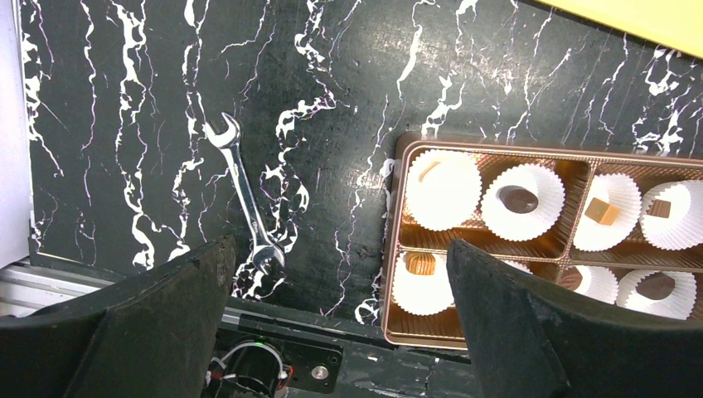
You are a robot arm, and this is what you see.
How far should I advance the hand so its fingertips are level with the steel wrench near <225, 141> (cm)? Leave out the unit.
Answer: 18.4
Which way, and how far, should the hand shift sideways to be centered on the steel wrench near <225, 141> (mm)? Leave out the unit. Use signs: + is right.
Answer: -112
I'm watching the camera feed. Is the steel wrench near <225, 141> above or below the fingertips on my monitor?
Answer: above
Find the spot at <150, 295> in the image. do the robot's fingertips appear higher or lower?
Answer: higher
